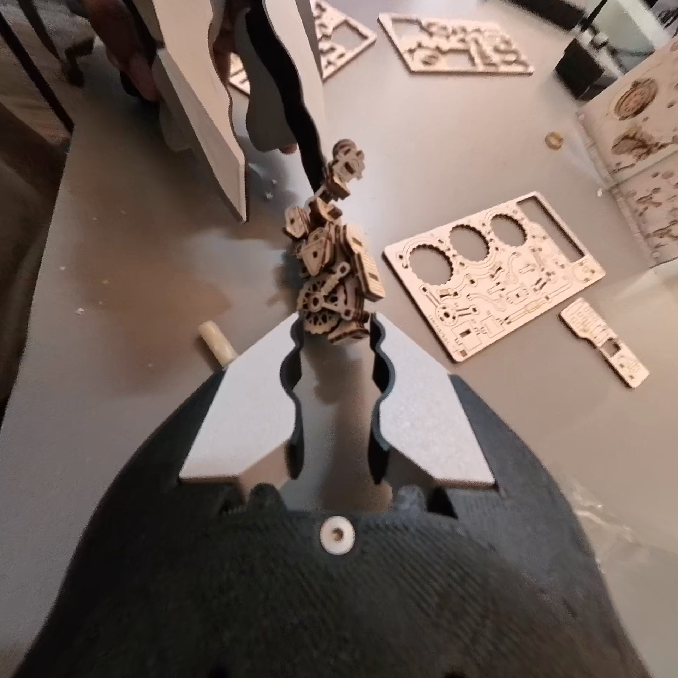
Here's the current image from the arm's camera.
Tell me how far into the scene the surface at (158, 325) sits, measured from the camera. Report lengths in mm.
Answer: About 151 mm.
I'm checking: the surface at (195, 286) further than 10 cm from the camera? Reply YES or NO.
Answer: YES
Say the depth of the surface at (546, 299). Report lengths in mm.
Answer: The depth is 207 mm.
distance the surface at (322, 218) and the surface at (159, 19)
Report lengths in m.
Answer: Approximately 0.092 m.
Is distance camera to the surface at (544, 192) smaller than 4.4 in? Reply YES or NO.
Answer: NO
